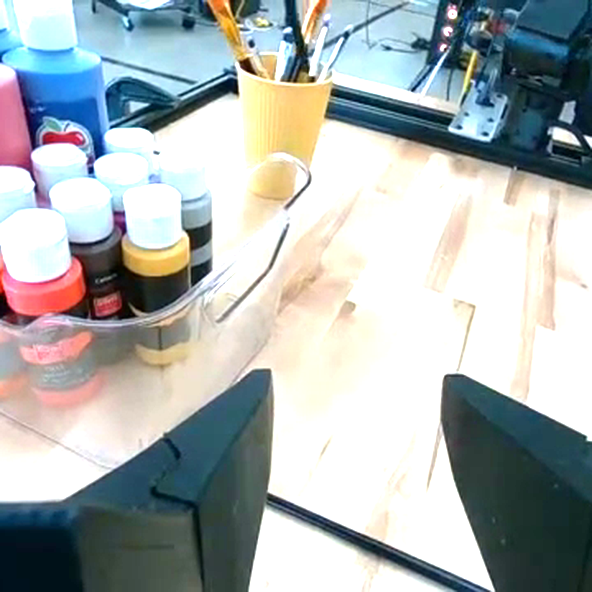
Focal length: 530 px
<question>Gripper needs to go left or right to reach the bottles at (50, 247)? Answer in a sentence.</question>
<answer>Relative to the gripper, the bottles at (50, 247) are on the left.</answer>
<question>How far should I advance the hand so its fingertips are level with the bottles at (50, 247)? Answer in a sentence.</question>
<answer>Projected onto the approach axis, the distance from the fingertips to the bottles at (50, 247) comes to 12.2 cm.</answer>
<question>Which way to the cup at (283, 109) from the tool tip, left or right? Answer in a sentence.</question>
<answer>From the hand's current position, the cup at (283, 109) is to the left.</answer>
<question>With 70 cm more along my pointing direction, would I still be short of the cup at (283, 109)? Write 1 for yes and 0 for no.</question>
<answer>0</answer>
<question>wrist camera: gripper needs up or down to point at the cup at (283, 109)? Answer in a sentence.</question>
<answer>In my own camera frame, to point at the cup at (283, 109) I have to go up.</answer>
